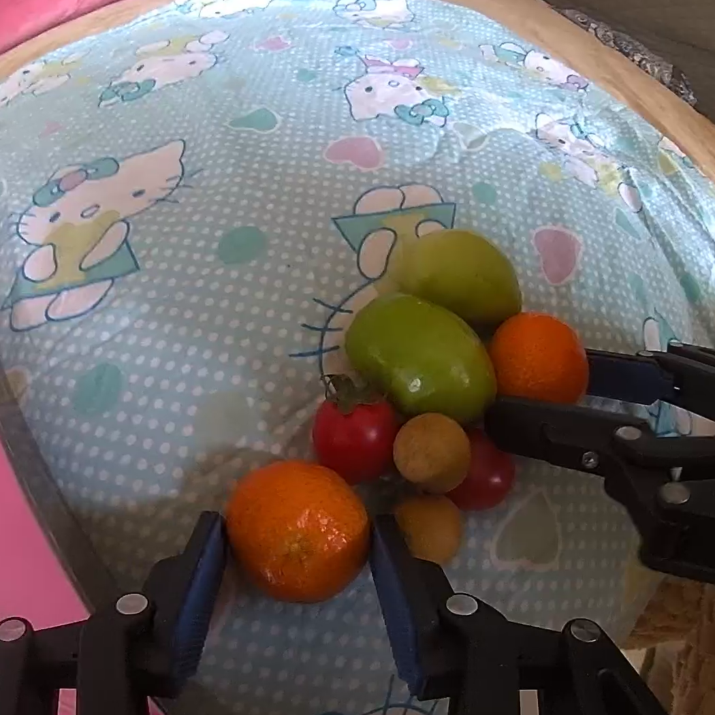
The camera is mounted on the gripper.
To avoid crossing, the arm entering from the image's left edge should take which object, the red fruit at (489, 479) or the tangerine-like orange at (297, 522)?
the tangerine-like orange
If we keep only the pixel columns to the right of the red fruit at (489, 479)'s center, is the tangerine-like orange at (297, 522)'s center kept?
no
